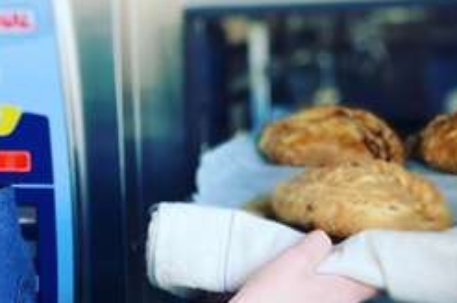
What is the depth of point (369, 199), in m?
0.962
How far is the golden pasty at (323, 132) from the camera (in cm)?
113.0
